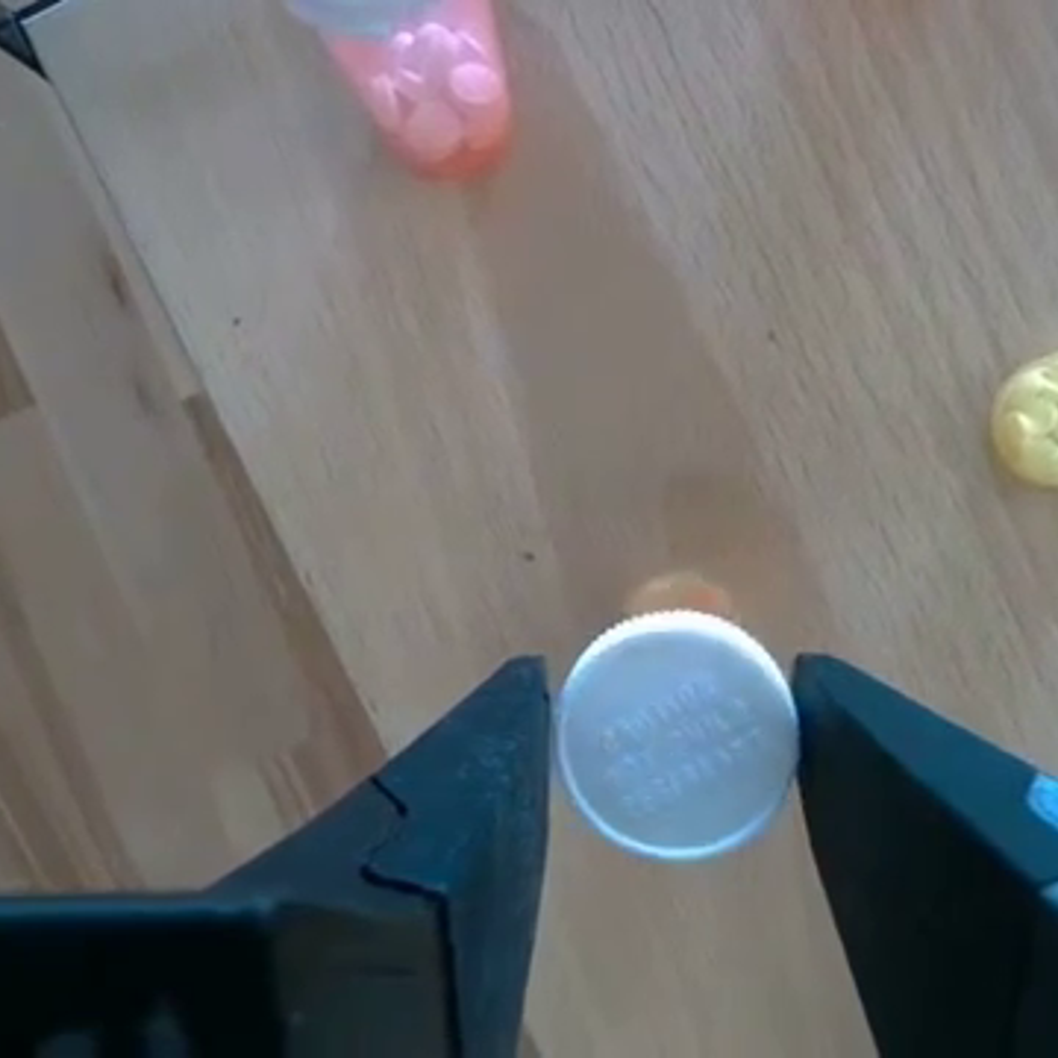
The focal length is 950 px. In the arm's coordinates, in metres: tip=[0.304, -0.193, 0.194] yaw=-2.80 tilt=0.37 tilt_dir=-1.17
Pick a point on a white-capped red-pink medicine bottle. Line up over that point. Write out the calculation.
White-capped red-pink medicine bottle: at (671, 739)
Spot straight below the gripper: (687, 691)
Offset right in the picture ~ -0.002 m
Offset up in the picture ~ -0.003 m
Picture right, in the arm's axes = (cos(yaw), sin(yaw)) = (cos(-2.80), sin(-2.80)) = (-0.942, -0.335)
Picture up, in the arm's axes = (-sin(yaw), cos(yaw)) = (0.335, -0.942)
Move = offset right * picture right + offset up * picture up = -0.002 * (-0.942, -0.335) + (-0.003) * (0.335, -0.942) = (0.001, 0.003) m
New position = tip + move = (0.304, -0.193) + (0.001, 0.003) = (0.305, -0.190) m
Distance to move = sqrt(0.001**2 + 0.003**2) = 0.003 m
Lined up already (within 0.02 m)? 0.003 < 0.02, so yes
